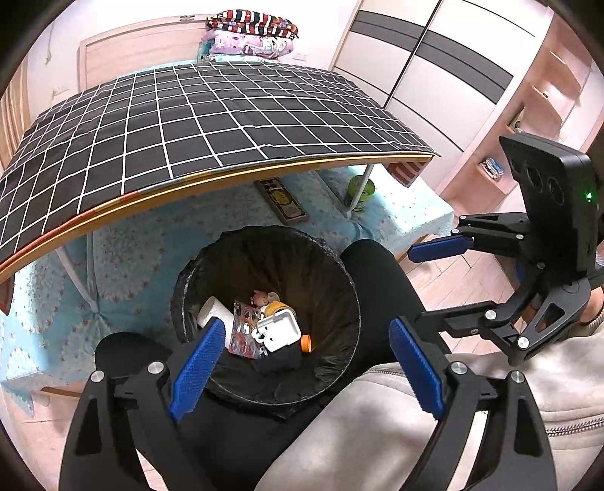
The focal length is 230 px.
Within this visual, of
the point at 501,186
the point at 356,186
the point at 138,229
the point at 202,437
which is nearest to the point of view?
the point at 202,437

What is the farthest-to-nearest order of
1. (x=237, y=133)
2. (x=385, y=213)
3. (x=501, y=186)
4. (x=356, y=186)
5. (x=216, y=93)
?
(x=501, y=186) → (x=385, y=213) → (x=356, y=186) → (x=216, y=93) → (x=237, y=133)

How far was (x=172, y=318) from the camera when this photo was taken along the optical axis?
23.2cm

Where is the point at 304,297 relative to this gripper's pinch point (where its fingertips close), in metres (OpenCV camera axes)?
(-0.006, 0.030, 0.257)

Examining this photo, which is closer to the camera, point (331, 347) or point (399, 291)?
point (331, 347)

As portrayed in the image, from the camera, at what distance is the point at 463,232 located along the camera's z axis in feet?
0.547

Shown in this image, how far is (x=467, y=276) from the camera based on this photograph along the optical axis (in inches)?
56.77

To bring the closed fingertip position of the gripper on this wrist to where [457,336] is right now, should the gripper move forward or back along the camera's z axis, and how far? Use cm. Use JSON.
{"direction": "back", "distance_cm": 2.0}

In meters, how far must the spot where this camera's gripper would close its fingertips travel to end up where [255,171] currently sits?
0.159

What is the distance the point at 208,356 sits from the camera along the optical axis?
9.1cm

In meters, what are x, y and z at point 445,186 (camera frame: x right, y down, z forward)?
(1.062, -0.557, 1.505)

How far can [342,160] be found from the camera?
27.9 cm

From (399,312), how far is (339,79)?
65.8 centimetres

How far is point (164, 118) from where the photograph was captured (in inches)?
8.71

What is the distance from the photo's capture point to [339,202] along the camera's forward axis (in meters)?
0.652

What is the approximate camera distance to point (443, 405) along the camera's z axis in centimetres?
5.7

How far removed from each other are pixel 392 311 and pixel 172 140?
40.0 centimetres

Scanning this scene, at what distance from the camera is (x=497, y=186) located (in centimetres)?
138.4

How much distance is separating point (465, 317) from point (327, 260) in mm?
234

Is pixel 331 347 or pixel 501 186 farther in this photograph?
pixel 501 186

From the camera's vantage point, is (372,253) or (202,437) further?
(372,253)

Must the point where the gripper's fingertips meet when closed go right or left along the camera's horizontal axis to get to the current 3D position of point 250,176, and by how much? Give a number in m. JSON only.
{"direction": "left", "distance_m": 0.058}

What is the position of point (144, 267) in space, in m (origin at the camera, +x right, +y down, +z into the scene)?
(-0.325, 0.017, 0.375)

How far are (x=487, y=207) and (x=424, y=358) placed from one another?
83.88 inches

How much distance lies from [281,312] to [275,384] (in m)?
0.126

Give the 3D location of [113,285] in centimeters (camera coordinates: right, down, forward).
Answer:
(-39.0, 5.4, 34.1)

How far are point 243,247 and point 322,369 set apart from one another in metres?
0.202
